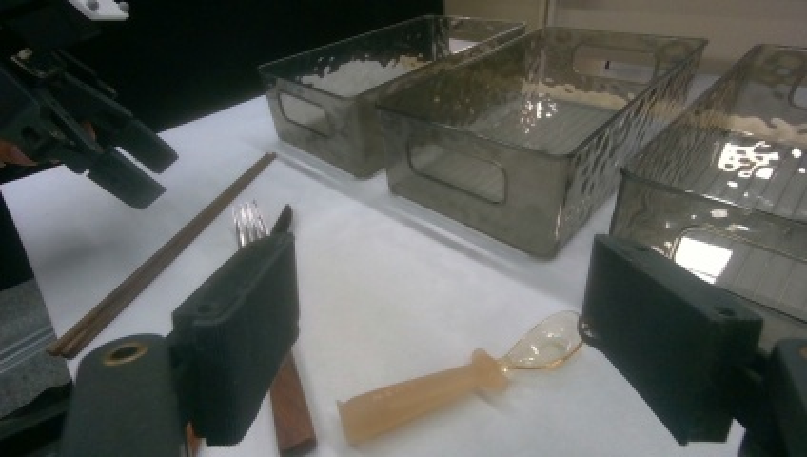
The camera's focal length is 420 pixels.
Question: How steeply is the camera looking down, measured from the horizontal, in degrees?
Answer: 38°

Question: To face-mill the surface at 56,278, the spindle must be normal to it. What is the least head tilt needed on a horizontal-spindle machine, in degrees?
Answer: 90°

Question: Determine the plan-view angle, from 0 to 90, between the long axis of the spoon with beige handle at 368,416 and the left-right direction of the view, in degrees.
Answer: 26°

